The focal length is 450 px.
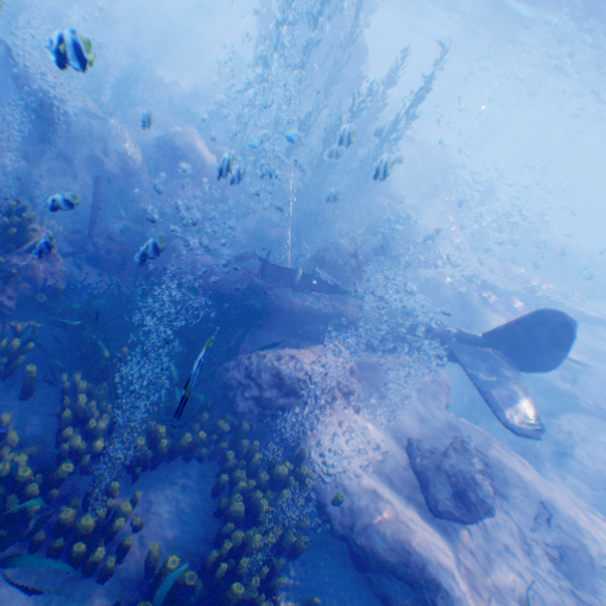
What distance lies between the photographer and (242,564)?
523 cm

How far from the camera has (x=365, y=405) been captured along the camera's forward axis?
9346 millimetres

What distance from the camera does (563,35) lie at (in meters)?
25.5

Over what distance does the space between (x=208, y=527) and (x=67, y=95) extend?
1204cm

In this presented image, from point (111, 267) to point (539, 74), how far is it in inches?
1673

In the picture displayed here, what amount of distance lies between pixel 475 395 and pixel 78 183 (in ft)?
52.8

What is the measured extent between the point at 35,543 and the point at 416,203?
94.6 ft

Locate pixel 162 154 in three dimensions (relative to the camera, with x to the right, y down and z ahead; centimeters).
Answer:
(-467, -496, 1451)

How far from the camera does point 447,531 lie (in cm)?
751

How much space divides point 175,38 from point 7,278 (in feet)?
129

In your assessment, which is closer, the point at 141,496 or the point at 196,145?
the point at 141,496

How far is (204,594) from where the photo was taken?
17.4ft

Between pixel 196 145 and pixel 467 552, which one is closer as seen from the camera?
pixel 467 552

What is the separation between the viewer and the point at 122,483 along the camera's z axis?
19.8 ft

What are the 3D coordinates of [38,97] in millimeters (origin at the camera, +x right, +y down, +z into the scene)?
(-7611, -5929, 12372)

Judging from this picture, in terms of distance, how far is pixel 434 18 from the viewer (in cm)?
3845

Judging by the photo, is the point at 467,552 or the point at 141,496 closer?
the point at 141,496

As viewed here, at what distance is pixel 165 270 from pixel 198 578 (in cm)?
594

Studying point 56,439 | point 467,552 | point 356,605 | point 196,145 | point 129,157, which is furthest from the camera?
point 196,145

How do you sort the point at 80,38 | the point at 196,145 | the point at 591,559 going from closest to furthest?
the point at 80,38
the point at 591,559
the point at 196,145

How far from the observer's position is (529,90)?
48.3 metres

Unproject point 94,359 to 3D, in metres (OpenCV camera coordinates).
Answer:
(-3.31, 0.88, 6.99)

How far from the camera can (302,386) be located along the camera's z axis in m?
7.65
